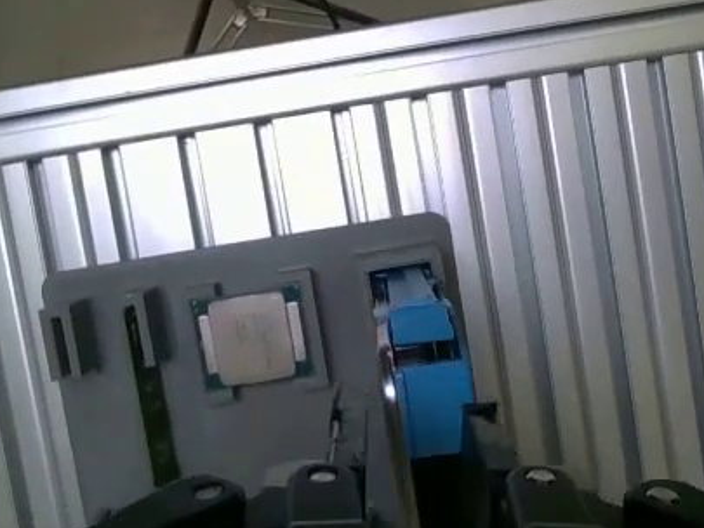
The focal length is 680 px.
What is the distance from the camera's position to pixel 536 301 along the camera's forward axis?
34.7cm

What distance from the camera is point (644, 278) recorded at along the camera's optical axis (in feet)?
1.133

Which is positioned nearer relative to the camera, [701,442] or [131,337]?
[131,337]

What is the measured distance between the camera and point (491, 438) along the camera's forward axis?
0.128 m

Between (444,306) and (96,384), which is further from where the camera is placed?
(96,384)

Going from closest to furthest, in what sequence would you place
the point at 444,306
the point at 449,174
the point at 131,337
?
the point at 444,306 < the point at 131,337 < the point at 449,174

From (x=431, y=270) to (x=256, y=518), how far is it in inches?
9.07

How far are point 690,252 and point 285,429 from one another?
0.734ft

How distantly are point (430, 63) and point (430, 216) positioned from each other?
77mm

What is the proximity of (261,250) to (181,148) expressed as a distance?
2.64 inches

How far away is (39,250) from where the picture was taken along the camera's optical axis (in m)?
0.350

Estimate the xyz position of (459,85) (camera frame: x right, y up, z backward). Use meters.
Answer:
(0.054, 0.090, -0.336)

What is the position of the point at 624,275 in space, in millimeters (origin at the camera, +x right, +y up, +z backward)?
(139, -6, -344)

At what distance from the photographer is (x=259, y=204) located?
34.5cm

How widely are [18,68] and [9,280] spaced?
926 millimetres

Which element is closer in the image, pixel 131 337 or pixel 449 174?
pixel 131 337

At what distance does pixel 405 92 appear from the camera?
1.104 ft

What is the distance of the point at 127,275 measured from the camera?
342 millimetres

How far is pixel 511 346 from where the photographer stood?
0.349 m

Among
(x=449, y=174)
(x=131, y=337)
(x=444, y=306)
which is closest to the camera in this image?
(x=444, y=306)

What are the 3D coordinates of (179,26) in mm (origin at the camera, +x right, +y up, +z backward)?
(-284, 393, -1105)

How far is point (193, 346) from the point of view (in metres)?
0.344

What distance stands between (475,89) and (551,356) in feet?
0.464
